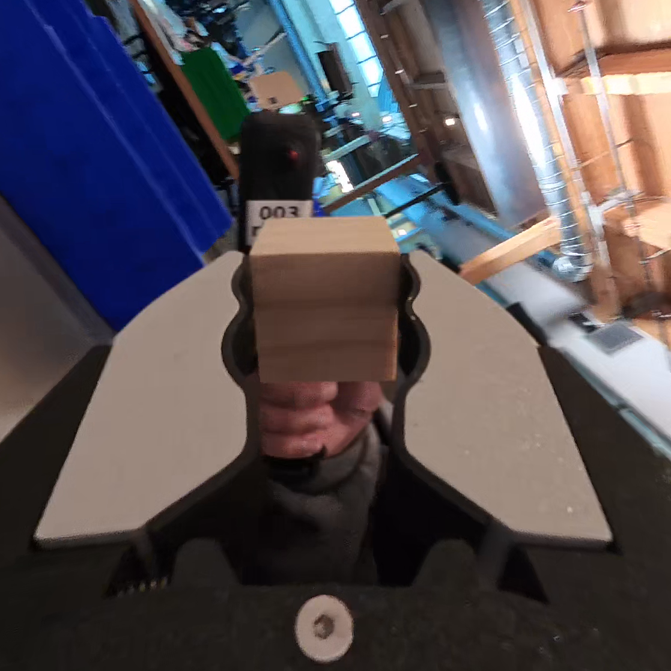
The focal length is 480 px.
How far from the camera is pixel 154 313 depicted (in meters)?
0.10

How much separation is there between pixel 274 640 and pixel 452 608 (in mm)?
19

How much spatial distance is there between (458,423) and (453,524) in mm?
15

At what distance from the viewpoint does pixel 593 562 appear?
0.06m

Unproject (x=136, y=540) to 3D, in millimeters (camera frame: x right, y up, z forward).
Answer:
(-25, -25, 64)

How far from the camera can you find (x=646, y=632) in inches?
2.21

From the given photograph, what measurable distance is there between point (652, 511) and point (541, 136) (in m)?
4.30

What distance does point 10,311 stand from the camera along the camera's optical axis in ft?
1.01

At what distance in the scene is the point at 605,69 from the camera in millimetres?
3329

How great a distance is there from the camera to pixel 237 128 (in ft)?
5.39

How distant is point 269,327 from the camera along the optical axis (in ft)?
0.43

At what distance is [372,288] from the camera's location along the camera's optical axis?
0.13 meters

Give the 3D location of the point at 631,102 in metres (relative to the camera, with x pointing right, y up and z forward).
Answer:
(2.289, 1.834, 3.628)

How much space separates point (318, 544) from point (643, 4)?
13.691ft

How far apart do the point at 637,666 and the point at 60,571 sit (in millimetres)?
63

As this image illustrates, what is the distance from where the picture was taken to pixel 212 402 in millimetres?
81

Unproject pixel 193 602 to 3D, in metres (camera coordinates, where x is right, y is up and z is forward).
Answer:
(-0.015, -0.028, 0.054)
